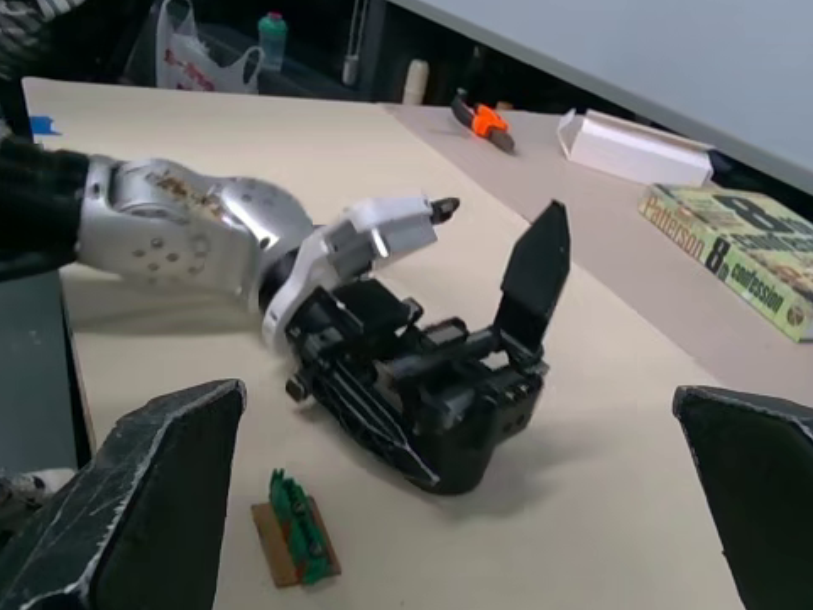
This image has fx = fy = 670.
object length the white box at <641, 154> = 19 cm.
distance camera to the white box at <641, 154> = 79 cm.
